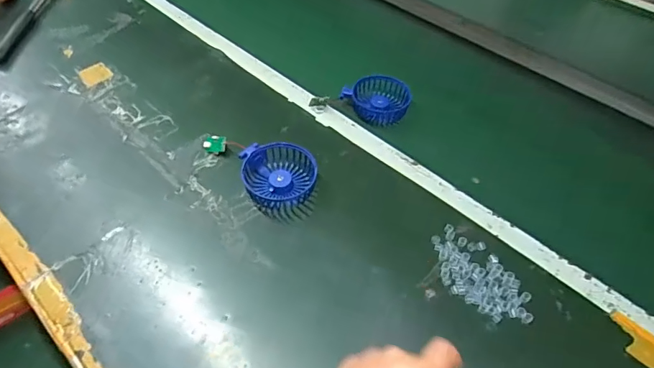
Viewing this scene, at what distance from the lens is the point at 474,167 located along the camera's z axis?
78.4 centimetres

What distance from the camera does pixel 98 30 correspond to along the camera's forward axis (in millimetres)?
729

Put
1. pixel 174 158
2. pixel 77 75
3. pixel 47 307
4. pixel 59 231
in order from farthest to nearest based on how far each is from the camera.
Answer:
pixel 77 75 > pixel 174 158 > pixel 59 231 > pixel 47 307

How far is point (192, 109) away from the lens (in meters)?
0.62

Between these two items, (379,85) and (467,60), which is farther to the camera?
(467,60)

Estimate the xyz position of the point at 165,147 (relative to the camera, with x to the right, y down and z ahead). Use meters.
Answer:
(-0.214, -0.048, 0.579)

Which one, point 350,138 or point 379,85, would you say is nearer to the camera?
point 350,138

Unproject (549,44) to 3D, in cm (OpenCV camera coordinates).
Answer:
(54.0, -33.9, 105.9)

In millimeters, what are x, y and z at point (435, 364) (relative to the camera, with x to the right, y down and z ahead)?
(78, 129, 312)

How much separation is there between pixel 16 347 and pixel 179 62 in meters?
0.84

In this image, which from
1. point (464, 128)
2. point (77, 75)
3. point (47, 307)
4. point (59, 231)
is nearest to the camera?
point (47, 307)

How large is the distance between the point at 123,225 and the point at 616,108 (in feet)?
2.29

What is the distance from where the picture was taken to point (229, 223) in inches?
20.03

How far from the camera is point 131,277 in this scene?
0.46 metres

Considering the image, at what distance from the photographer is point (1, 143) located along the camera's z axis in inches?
22.82

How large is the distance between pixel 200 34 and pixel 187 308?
1.548 feet

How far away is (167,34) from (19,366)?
2.808 feet

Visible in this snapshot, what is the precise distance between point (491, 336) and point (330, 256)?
0.602 ft

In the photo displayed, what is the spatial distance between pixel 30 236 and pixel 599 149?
755mm

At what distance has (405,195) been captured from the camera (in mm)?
532

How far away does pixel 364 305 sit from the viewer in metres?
0.47

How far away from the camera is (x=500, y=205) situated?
2.417ft
